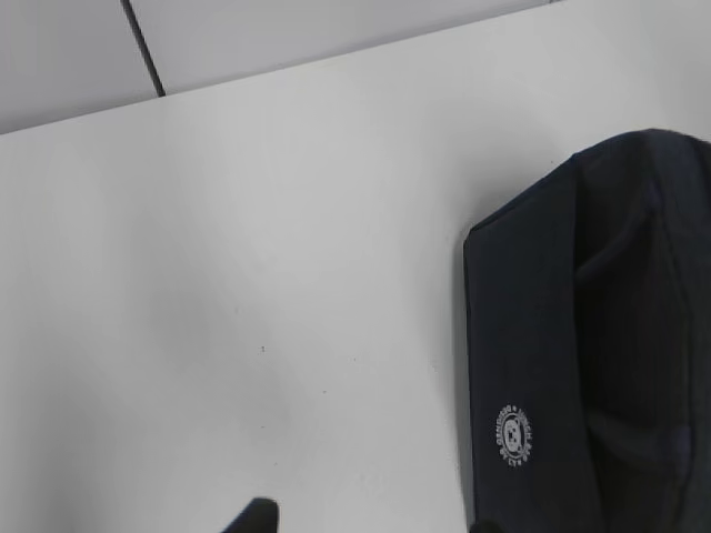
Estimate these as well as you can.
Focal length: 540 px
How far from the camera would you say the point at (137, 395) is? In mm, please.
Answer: 452 millimeters
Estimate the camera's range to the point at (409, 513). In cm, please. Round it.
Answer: 43 centimeters
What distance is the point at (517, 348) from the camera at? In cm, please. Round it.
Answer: 37 centimeters
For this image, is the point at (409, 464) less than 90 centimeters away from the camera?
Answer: yes
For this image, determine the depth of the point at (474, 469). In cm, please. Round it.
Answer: 42 centimeters
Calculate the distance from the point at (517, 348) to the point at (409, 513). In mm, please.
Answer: 162 millimeters
